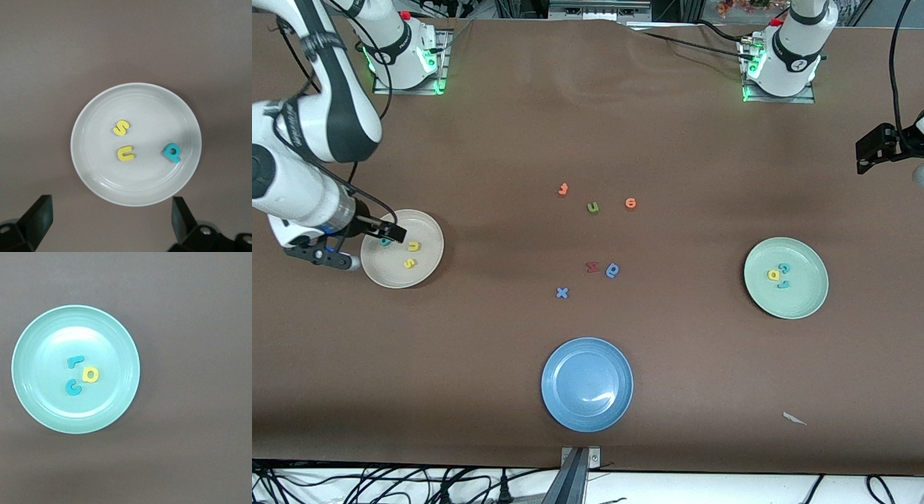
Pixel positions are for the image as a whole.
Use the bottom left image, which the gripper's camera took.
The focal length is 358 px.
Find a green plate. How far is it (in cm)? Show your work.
Location: (44, 399)
Edges: (11, 370), (140, 370)
Size in pixels = 140 - 11 = 129 px
True size: about 19.8 cm
Depth = focal length * true size / size in pixels = 358 * 19.8 / 129 = 54.9 cm
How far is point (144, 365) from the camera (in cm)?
56.8
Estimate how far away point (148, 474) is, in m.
0.60
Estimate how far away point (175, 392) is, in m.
0.57
